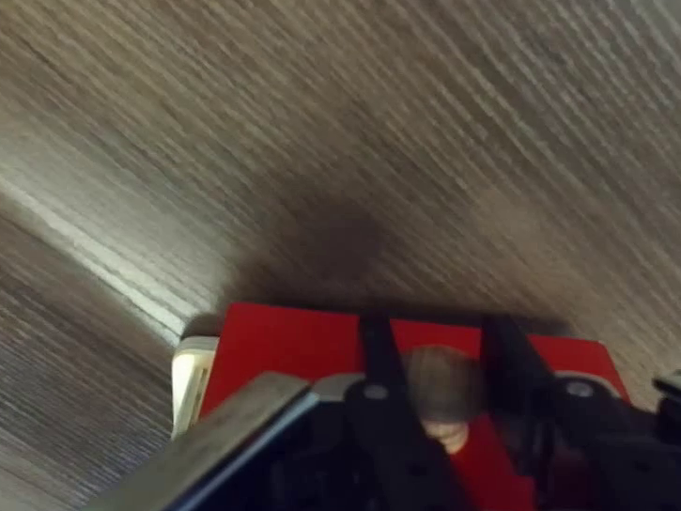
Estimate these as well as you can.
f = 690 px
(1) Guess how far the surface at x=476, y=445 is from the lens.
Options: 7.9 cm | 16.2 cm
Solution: 16.2 cm
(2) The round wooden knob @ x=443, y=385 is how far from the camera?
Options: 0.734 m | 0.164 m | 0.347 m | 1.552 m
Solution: 0.164 m
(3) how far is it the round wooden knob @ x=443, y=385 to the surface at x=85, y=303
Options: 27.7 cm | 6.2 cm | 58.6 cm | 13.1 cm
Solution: 13.1 cm
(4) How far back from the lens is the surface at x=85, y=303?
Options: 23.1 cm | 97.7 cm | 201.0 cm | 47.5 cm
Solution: 23.1 cm
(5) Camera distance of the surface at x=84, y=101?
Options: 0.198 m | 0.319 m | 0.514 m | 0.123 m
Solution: 0.198 m
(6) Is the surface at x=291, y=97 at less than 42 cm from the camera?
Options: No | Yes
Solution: Yes
